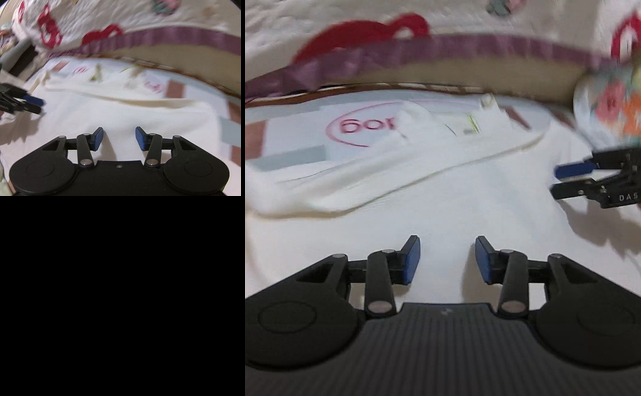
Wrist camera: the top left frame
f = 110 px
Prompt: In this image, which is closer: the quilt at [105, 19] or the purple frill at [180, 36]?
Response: The purple frill.

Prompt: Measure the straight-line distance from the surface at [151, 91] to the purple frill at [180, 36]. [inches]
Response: ~6.4 in.

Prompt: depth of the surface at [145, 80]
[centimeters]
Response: ~26.6 cm.

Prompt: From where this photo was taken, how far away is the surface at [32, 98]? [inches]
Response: ~7.1 in.

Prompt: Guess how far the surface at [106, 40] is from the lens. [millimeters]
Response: ~324 mm.

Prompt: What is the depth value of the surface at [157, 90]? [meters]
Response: ~0.239 m.

